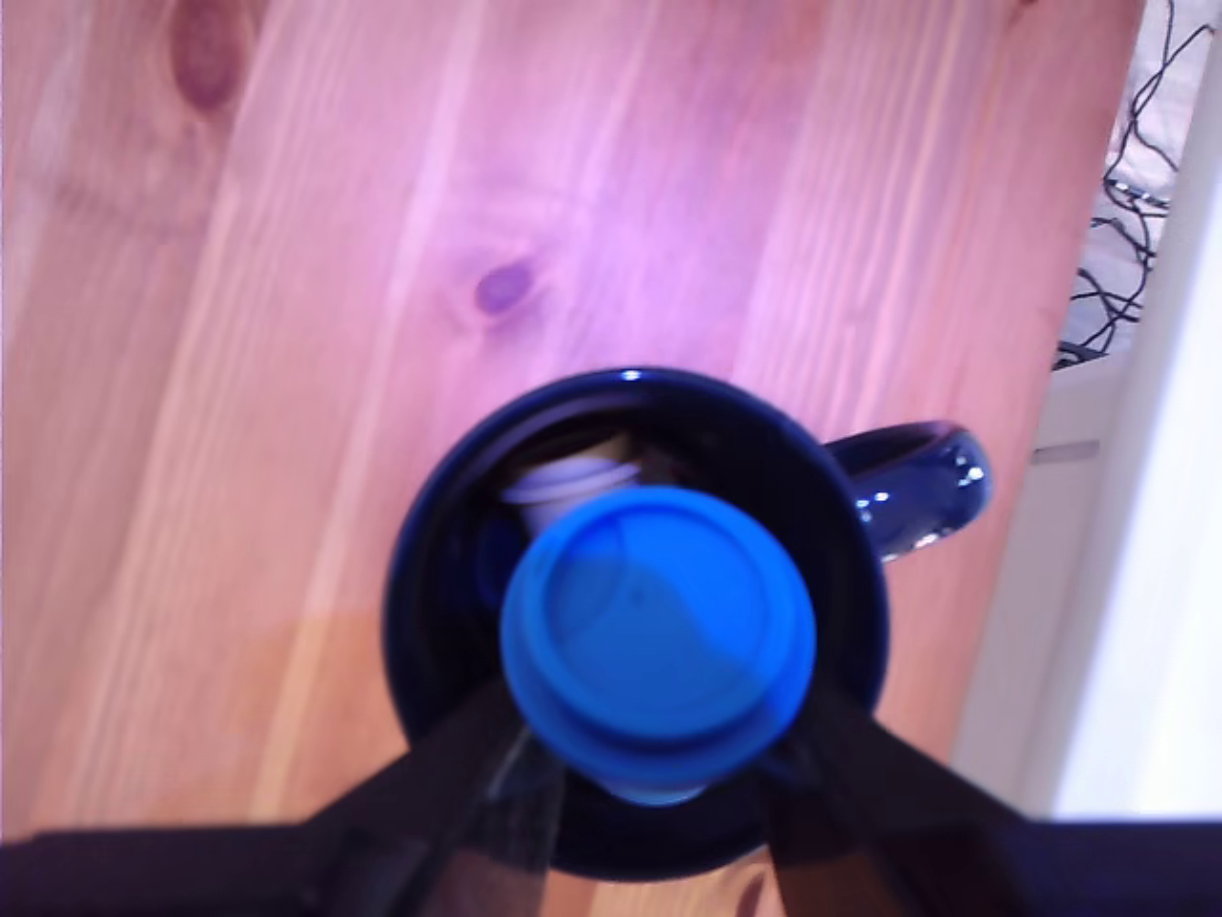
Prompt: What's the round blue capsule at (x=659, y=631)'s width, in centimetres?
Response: ~3.6 cm

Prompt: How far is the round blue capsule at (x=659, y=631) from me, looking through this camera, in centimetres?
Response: ~9.7 cm

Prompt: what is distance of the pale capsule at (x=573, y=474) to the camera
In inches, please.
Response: ~7.3 in

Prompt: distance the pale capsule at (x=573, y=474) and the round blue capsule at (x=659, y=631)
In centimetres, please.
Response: ~9.2 cm

